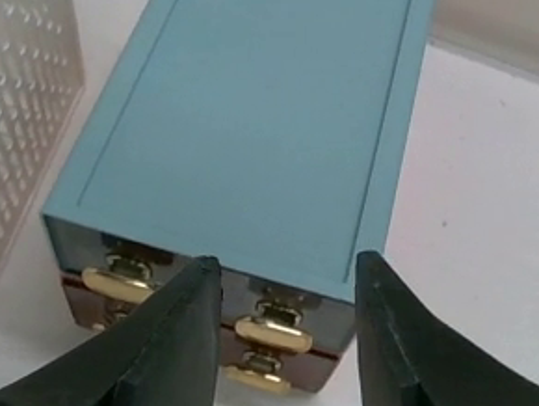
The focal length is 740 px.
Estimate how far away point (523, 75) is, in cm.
64.1
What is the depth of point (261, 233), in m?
0.356
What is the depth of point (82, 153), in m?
0.360
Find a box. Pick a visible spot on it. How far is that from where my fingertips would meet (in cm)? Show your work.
Where the fingertips would meet: pixel (288, 268), depth ≈ 14.9 cm
Box: pixel (257, 94), depth ≈ 40.0 cm
Forward = object depth - fingertip depth = 40.0 - 14.9 = 25.1 cm
Right of the fingertips ≈ -2.6 cm
Down from the fingertips ≈ -6.2 cm
Distance = sqrt(forward^2 + right^2 + down^2) = sqrt(25.1^2 + (-2.6)^2 + (-6.2)^2) = 26.0 cm
